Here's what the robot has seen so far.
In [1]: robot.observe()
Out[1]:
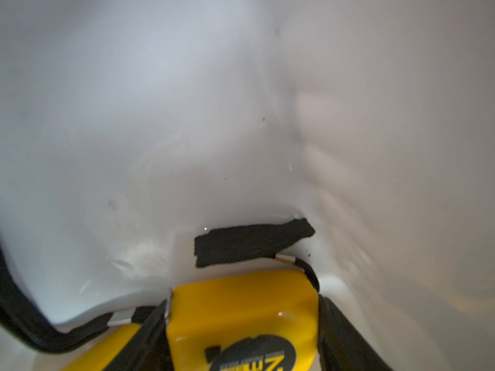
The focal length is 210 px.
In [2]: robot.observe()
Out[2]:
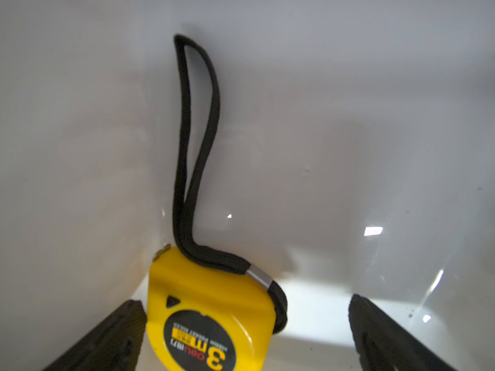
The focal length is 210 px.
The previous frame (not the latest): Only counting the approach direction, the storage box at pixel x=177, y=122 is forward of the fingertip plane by 0.8 cm.
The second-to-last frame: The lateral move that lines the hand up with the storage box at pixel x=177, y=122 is 2.2 cm to the left.
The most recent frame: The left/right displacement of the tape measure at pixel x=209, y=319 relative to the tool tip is 1.6 cm to the left.
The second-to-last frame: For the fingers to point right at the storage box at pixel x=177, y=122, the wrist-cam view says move up.
